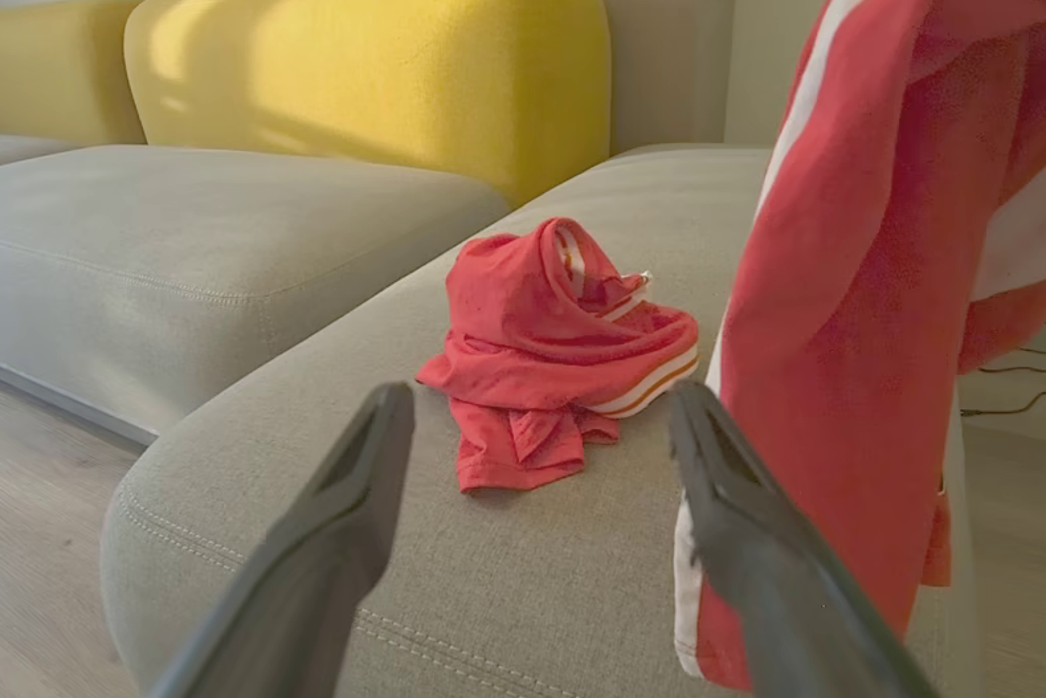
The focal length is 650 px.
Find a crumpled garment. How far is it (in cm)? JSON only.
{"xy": [536, 329], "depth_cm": 38.0}
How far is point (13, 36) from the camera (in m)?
1.625
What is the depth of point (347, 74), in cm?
119.6
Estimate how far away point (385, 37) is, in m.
1.129
